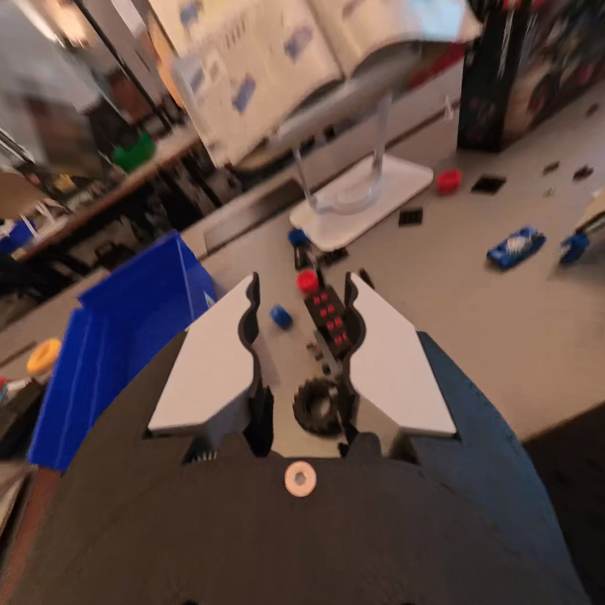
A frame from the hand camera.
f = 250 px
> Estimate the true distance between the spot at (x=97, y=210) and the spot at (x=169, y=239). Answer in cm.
148.3 centimeters.
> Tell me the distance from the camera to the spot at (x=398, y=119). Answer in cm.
57.3 centimeters.
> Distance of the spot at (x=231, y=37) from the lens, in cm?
30.0 centimeters.
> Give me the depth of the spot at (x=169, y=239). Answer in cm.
44.4 centimeters.
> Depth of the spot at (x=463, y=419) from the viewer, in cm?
6.3 centimeters.
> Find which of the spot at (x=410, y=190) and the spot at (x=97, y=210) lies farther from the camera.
The spot at (x=97, y=210).
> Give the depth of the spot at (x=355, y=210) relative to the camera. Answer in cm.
43.7 centimeters.
